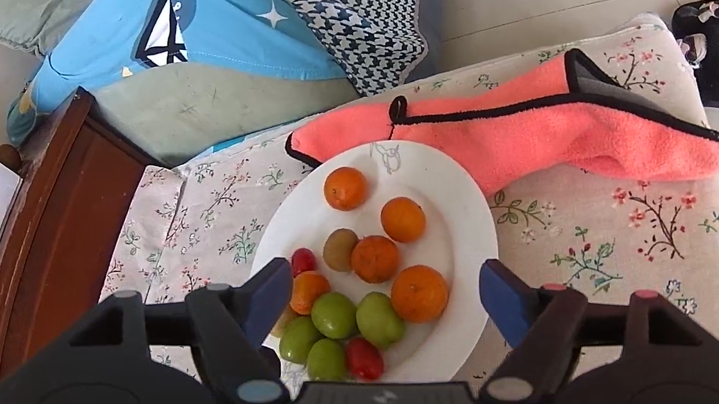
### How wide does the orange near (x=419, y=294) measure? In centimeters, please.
3cm

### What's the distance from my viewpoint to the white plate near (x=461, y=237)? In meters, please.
0.25m

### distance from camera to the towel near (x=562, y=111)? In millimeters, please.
229mm

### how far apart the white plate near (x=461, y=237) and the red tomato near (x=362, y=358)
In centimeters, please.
10cm

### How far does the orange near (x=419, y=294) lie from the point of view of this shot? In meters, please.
0.23m

